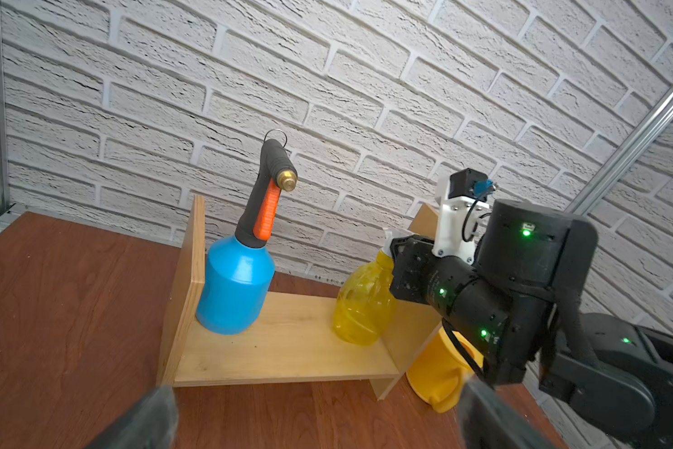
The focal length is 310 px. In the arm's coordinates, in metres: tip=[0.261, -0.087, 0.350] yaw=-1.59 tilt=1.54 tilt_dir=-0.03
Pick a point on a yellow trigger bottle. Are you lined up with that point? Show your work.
Yellow trigger bottle: at (361, 305)
Spot straight below the gripper: below the image
Error right in the image ≈ 0.142 m
Error up in the image ≈ 0.271 m
Image right, in the arm's axes = (cos(yaw), sin(yaw)) = (cos(-1.59), sin(-1.59)) = (-0.019, -1.000)
Image up, in the arm's axes = (-sin(yaw), cos(yaw)) = (1.000, -0.019)
Move = error right × image right + error up × image up = 0.142 × (-0.019, -1.000) + 0.271 × (1.000, -0.019) = (0.268, -0.147) m
Goal = tip + move = (0.261, -0.087) + (0.268, -0.147) = (0.529, -0.234) m
Distance to move = √(0.268² + (-0.147)²) = 0.306 m
Lined up (within 0.02 m)? 0.306 ≥ 0.02, so no
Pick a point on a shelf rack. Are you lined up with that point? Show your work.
Shelf rack: at (291, 347)
Spot straight below the gripper: below the image
Error right in the image ≈ 0.071 m
Error up in the image ≈ 0.249 m
Image right, in the arm's axes = (cos(yaw), sin(yaw)) = (cos(-1.59), sin(-1.59)) = (-0.019, -1.000)
Image up, in the arm's axes = (-sin(yaw), cos(yaw)) = (1.000, -0.019)
Move = error right × image right + error up × image up = 0.071 × (-0.019, -1.000) + 0.249 × (1.000, -0.019) = (0.248, -0.076) m
Goal = tip + move = (0.261, -0.087) + (0.248, -0.076) = (0.509, -0.163) m
Distance to move = √(0.248² + (-0.076)²) = 0.259 m
Lined up (within 0.02 m)? 0.259 ≥ 0.02, so no
